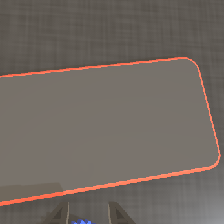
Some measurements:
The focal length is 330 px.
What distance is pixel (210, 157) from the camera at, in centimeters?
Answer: 21.5 centimeters
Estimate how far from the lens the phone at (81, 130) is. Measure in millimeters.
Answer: 202 millimeters
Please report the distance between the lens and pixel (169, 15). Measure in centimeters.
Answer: 24.6 centimeters
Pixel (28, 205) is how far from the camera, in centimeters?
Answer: 19.2 centimeters
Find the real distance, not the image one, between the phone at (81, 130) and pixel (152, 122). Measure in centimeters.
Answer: 4.6 centimeters
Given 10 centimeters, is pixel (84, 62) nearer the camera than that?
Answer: no
